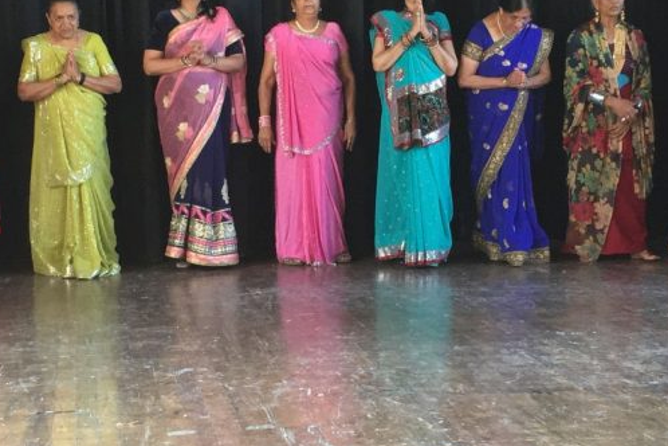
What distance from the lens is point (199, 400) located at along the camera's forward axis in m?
3.50

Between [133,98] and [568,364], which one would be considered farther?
[133,98]

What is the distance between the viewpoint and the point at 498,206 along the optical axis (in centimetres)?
609

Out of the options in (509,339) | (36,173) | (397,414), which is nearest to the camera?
(397,414)

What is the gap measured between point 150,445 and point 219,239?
2.98 m

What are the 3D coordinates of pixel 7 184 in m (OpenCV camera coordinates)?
(-1.66, -0.19, 6.28)

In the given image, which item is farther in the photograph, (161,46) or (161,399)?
(161,46)

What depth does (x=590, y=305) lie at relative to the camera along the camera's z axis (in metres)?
4.88

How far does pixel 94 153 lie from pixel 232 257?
823mm

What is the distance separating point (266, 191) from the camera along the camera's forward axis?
257 inches

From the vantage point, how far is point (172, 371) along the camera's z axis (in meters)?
3.85

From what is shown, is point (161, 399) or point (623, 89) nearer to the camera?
point (161, 399)

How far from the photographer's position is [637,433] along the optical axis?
123 inches

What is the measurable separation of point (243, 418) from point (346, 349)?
870 mm

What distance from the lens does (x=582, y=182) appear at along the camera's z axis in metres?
6.13

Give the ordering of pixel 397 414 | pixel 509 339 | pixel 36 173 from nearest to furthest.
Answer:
pixel 397 414
pixel 509 339
pixel 36 173

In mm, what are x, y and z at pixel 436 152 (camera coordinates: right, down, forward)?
(495, -339, 6001)

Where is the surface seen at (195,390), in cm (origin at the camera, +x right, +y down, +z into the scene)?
(-41, 49, 362)

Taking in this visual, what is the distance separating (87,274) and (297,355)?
202 centimetres

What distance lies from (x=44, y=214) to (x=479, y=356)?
270 centimetres

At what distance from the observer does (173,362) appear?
3977mm

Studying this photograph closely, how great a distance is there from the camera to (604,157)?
6.09 meters

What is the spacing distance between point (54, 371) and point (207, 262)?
6.97ft
